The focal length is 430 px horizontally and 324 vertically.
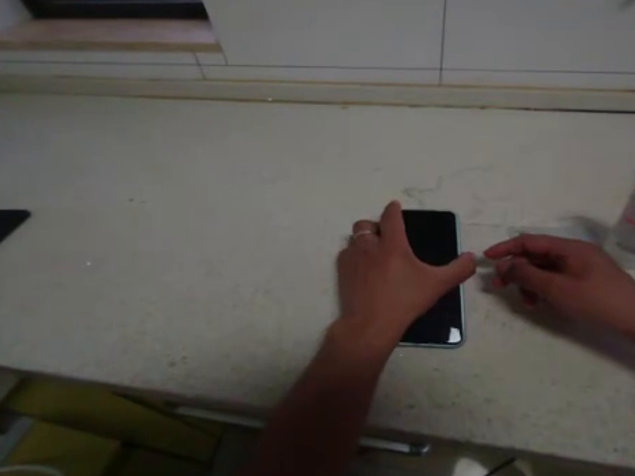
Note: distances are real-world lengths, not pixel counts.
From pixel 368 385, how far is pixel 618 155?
0.483 m

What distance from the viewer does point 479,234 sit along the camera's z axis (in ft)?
1.479

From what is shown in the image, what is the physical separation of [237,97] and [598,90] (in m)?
0.606

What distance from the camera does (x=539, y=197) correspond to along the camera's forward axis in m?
0.478

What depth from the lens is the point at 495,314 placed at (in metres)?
0.388

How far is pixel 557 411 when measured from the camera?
1.073ft

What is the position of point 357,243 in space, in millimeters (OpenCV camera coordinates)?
(39, 5, 398)

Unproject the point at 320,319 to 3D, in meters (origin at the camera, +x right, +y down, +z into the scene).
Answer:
(0.007, 0.094, 0.417)

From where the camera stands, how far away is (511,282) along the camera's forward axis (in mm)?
361

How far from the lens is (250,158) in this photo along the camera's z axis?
2.022 ft

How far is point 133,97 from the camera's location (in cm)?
84.4

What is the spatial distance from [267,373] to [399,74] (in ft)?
1.868

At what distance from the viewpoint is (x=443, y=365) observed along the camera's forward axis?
1.203 ft

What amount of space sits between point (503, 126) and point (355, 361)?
1.620ft

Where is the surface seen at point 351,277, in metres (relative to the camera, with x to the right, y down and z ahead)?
(0.032, 0.043, 0.387)

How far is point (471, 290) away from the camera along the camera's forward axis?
408 millimetres

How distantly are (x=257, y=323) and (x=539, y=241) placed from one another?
264 mm
